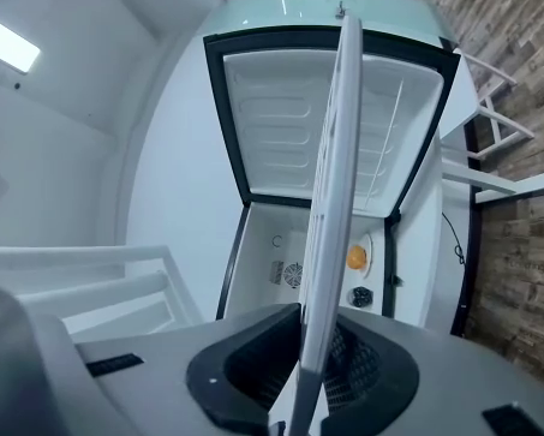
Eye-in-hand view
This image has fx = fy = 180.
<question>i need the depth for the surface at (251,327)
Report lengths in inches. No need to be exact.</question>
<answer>3</answer>
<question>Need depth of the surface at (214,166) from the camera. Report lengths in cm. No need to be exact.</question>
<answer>116</answer>
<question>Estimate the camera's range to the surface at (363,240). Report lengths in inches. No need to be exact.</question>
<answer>23</answer>
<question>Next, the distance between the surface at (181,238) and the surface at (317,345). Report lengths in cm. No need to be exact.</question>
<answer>127</answer>
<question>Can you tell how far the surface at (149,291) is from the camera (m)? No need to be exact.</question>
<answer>1.06</answer>
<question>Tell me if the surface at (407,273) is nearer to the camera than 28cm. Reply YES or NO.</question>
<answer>NO</answer>
